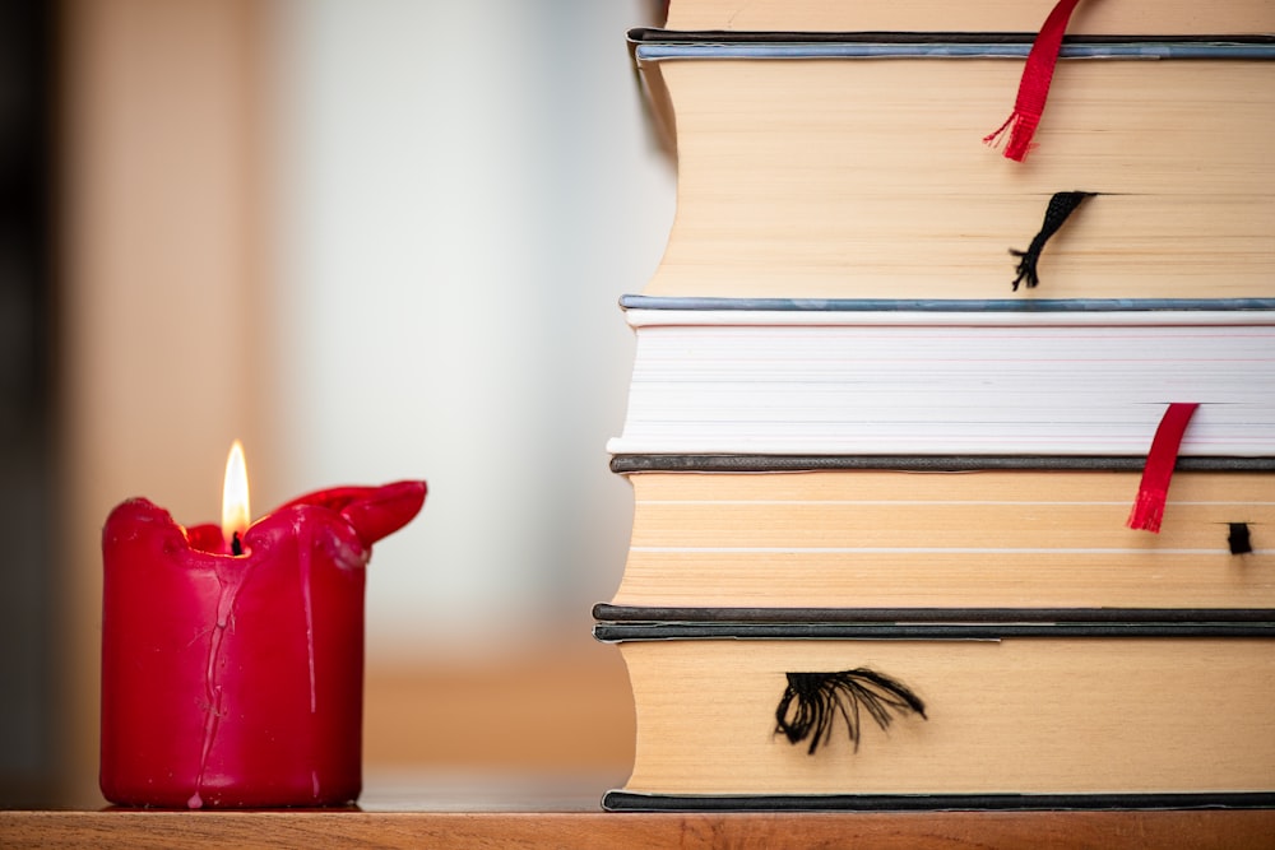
* **est. length of the red ribbon bookmark near (1160,468) (centimetres):** 3.2
* **the frayed black tassel near (840,700) end-to-end length (centimetres):** 3.3
* **object width the frayed black tassel near (840,700) (centimetres):** 1.9
* **length (the wax drip near (212,667)) (centimetres):** 6.0
